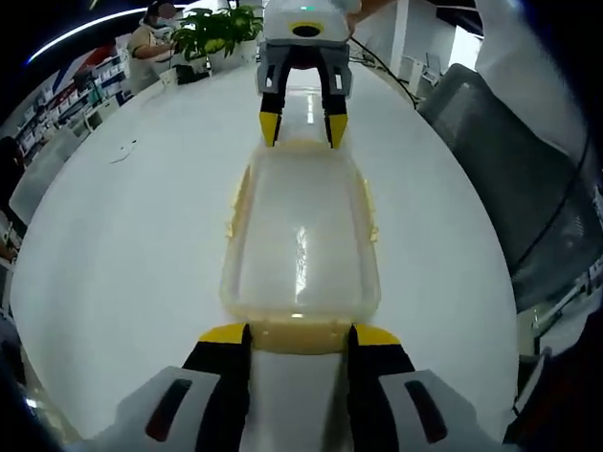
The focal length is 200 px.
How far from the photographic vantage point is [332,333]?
0.358 feet

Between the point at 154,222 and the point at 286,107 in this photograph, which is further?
the point at 286,107

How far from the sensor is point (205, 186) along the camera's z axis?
0.195 m

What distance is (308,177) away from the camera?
19.0 centimetres

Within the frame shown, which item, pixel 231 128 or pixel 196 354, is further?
pixel 231 128

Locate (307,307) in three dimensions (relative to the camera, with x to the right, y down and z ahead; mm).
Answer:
(4, 53, 123)

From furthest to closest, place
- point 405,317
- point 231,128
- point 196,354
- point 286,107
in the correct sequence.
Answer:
point 286,107 → point 231,128 → point 405,317 → point 196,354

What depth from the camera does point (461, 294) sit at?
0.131 metres

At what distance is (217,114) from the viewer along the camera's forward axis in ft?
0.981

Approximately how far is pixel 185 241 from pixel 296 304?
0.363ft

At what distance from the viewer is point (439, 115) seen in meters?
0.309

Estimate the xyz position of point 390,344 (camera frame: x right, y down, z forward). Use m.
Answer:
(0.043, 0.057, 0.079)

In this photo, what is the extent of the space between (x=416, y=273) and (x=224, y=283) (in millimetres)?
151

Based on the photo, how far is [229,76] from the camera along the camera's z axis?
0.491 meters

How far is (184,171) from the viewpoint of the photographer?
21.0cm

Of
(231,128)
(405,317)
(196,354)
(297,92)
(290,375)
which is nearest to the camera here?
(196,354)

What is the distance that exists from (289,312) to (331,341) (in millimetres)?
33

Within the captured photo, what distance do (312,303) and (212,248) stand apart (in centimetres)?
9.2

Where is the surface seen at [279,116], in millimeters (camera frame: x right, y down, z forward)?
(-22, -114, 188)

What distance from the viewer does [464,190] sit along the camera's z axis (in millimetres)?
207

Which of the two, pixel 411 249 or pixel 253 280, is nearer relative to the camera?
pixel 253 280

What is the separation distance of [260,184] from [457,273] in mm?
205

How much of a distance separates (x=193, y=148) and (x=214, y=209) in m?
0.128
